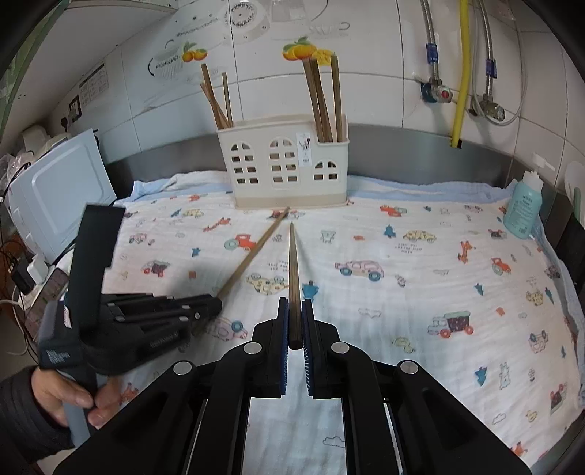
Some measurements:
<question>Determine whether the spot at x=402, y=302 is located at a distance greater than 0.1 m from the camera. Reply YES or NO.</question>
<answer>YES.</answer>
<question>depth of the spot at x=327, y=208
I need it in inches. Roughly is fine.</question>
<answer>14</answer>
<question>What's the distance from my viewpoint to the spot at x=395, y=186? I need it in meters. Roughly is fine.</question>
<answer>0.40</answer>
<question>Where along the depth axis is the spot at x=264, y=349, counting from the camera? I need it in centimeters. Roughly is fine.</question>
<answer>8</answer>
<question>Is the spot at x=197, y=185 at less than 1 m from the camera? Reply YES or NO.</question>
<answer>YES.</answer>
